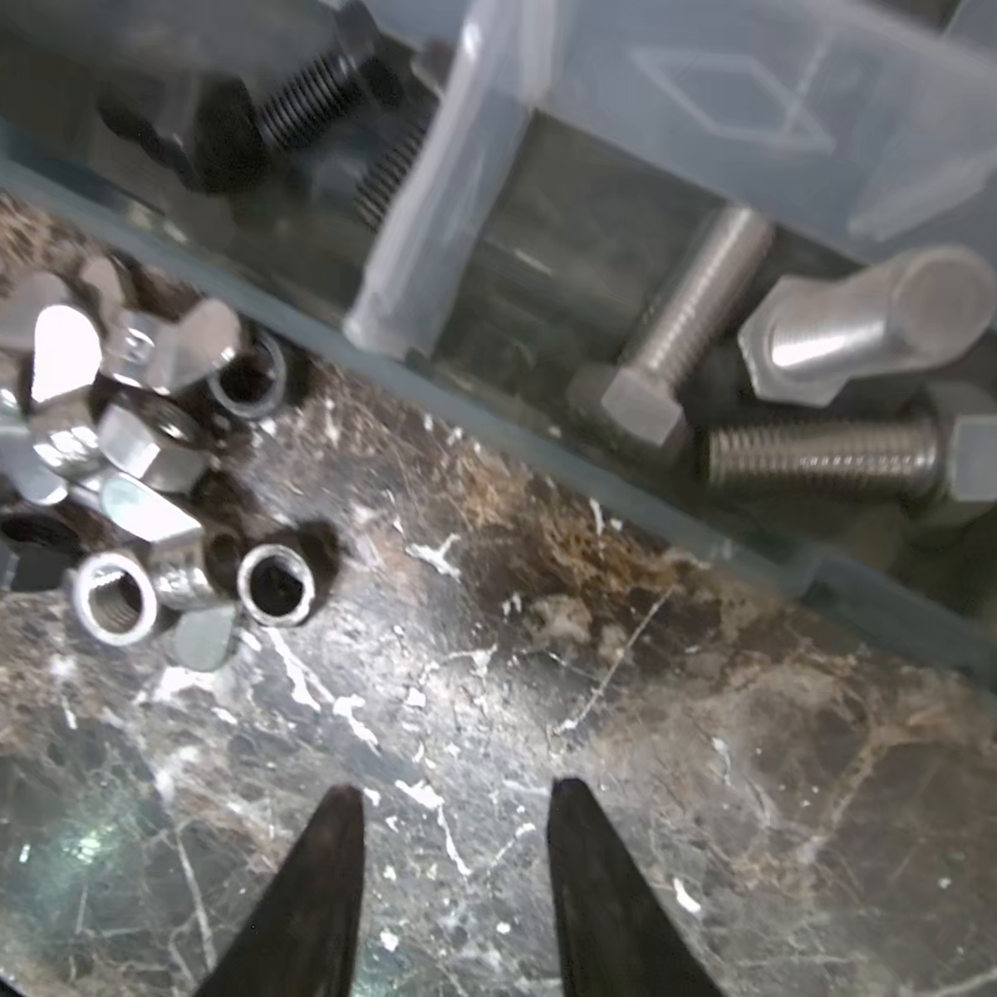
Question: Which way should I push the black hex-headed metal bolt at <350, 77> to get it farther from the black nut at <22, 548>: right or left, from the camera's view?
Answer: right

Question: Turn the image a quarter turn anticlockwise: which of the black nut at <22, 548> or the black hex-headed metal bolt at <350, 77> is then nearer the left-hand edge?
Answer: the black hex-headed metal bolt

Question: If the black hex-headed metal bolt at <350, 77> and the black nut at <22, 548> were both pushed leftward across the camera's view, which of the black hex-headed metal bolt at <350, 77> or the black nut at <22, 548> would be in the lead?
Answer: the black nut

